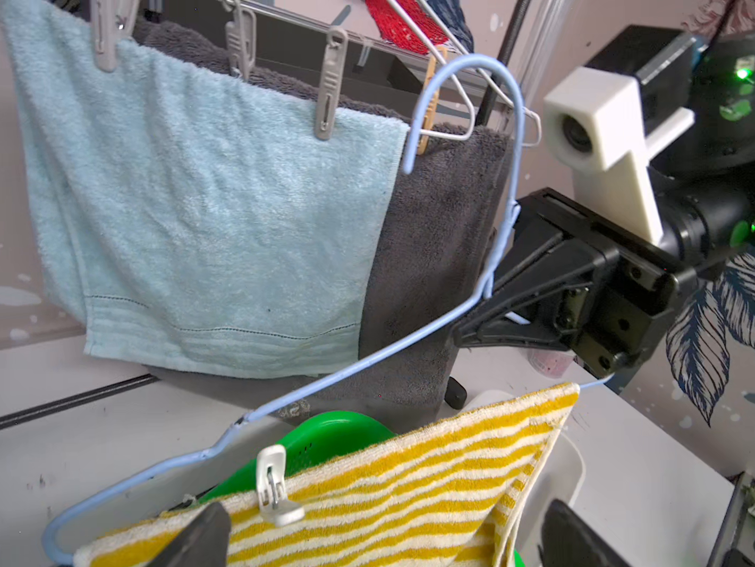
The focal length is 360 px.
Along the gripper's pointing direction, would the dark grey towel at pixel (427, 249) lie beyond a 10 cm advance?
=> yes
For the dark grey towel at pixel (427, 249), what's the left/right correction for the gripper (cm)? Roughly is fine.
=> right 4 cm
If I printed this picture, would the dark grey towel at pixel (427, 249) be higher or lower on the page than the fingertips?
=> higher
